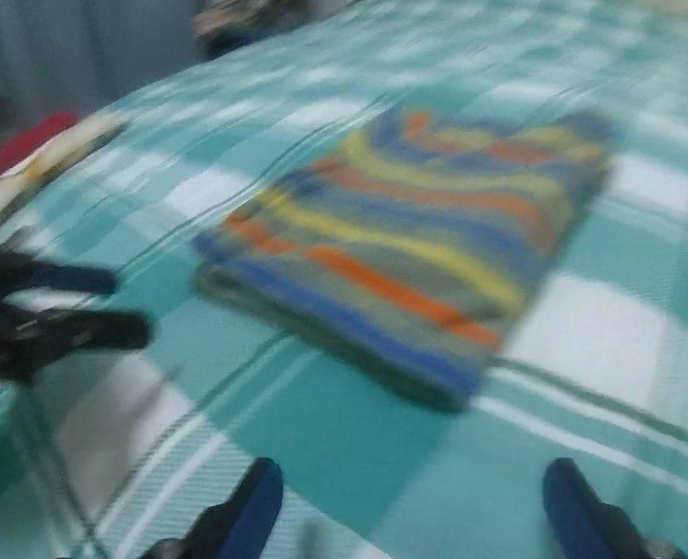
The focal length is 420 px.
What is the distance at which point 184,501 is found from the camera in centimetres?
14.0

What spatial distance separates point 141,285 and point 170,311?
0.050 meters

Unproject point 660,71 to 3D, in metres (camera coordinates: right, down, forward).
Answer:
(0.658, -0.511, 0.652)

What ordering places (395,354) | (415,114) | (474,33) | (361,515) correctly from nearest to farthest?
(361,515)
(395,354)
(415,114)
(474,33)

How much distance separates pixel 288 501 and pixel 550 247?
0.178 metres

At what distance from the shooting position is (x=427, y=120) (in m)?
0.355

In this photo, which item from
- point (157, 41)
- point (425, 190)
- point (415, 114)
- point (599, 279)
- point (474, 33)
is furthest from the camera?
point (157, 41)

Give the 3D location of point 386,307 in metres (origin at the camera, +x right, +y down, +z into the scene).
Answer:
(0.019, 0.012, 0.184)

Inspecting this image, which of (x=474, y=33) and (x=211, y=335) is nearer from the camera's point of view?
(x=211, y=335)

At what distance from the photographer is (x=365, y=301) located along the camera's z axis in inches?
7.40

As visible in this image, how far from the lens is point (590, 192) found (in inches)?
9.50

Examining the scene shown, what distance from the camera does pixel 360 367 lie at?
175 mm

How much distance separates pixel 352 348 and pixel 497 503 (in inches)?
3.50

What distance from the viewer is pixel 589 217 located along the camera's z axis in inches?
8.91

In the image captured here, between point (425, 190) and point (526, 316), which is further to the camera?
point (425, 190)

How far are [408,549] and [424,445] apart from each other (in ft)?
0.133

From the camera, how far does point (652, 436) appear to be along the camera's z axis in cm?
11.9

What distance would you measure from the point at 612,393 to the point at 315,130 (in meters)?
0.364

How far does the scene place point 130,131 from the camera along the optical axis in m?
0.674

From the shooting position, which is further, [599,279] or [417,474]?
[599,279]

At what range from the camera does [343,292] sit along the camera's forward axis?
194 mm

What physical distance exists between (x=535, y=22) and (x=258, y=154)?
1.123 meters

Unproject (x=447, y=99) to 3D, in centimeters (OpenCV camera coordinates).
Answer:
(10.6, -20.4, 42.7)
